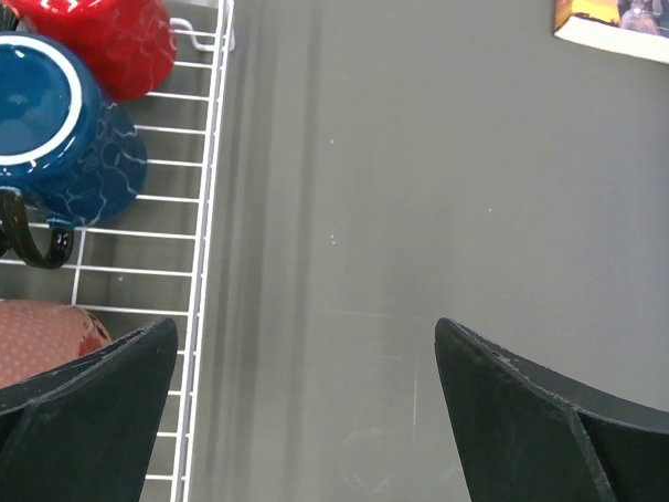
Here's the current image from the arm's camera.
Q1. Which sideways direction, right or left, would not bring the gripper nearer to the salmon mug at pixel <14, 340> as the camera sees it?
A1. right

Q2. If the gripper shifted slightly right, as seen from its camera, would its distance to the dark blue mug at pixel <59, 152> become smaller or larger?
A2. larger

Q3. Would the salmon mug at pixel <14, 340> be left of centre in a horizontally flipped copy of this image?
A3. no

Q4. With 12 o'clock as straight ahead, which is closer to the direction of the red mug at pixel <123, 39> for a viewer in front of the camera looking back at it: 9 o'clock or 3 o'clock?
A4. 3 o'clock

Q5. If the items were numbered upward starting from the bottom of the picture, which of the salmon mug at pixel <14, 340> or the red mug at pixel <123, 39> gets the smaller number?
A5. the salmon mug

